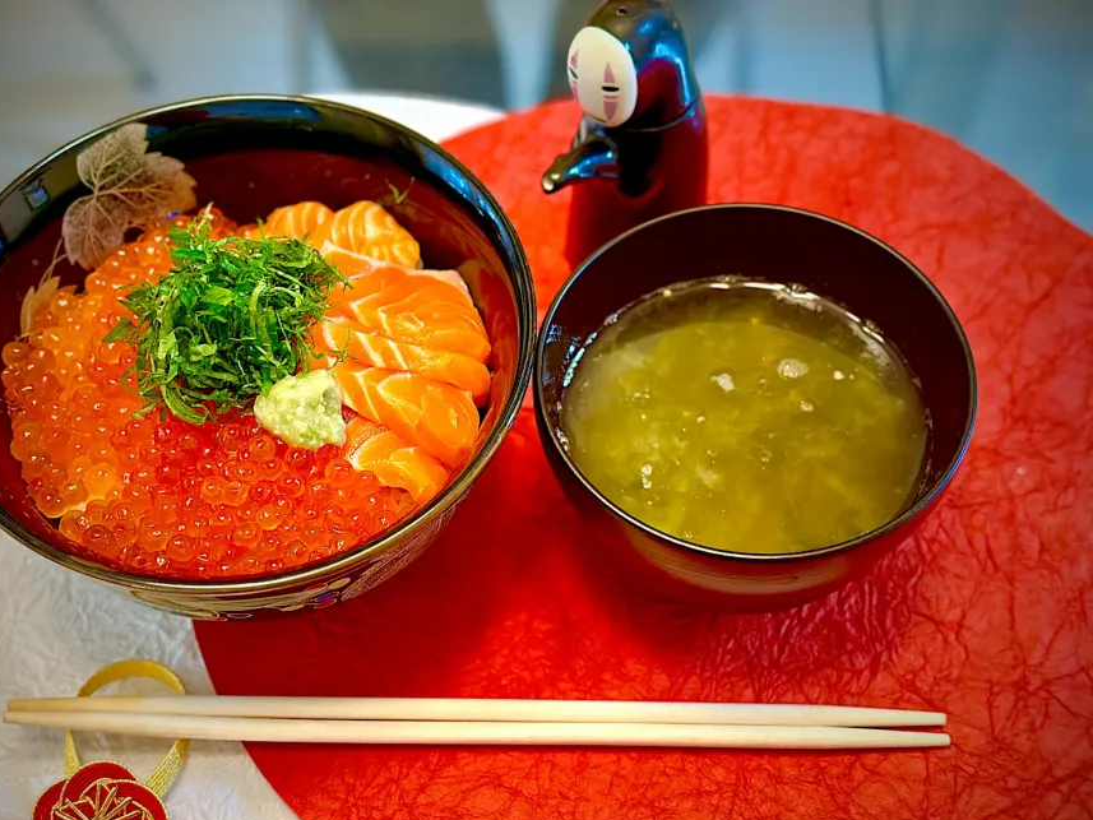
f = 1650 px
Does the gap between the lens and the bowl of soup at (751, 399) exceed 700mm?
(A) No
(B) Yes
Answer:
(A) No
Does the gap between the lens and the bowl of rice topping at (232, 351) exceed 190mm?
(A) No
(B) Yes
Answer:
(B) Yes
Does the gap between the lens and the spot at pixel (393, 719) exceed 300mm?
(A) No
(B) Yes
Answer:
(B) Yes
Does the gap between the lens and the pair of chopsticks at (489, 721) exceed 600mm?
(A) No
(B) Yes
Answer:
(A) No
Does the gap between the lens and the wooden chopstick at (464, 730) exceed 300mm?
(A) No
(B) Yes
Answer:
(B) Yes
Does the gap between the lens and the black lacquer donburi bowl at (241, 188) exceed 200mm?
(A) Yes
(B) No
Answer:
(A) Yes
